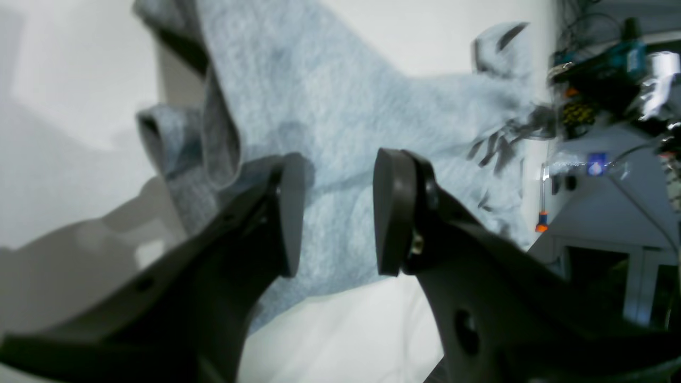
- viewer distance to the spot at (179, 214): 131 mm
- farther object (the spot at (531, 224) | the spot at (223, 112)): the spot at (531, 224)
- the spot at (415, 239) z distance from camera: 90 mm
